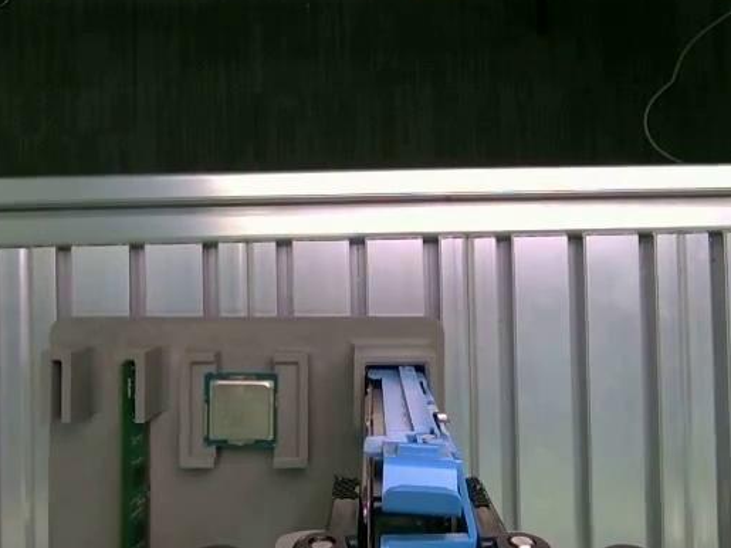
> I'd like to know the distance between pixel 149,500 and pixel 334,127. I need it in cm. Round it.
90 centimetres
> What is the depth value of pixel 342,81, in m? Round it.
1.10 metres
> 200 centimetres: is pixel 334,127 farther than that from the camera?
no
